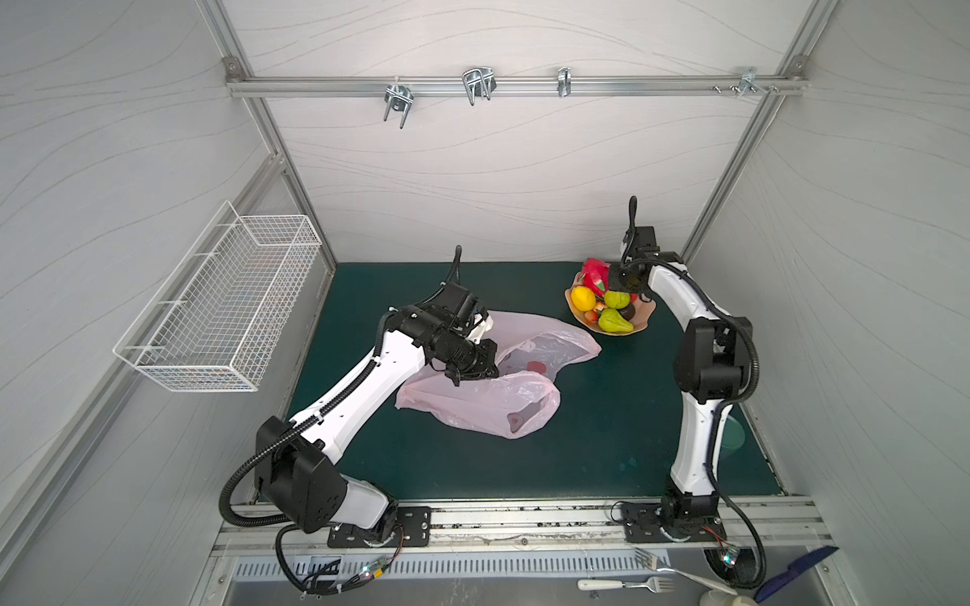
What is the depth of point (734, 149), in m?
0.981
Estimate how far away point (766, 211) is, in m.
0.914
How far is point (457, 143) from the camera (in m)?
0.951
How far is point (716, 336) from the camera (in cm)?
61.4
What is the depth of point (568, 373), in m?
0.981
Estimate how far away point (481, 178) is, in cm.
103.3
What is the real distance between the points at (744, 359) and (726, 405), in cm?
8.3
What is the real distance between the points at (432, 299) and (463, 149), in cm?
51.1
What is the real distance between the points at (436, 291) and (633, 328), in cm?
61.5
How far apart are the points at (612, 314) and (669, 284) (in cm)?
33.2
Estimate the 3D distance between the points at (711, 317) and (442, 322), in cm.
42.4
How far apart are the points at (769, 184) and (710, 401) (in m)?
0.630
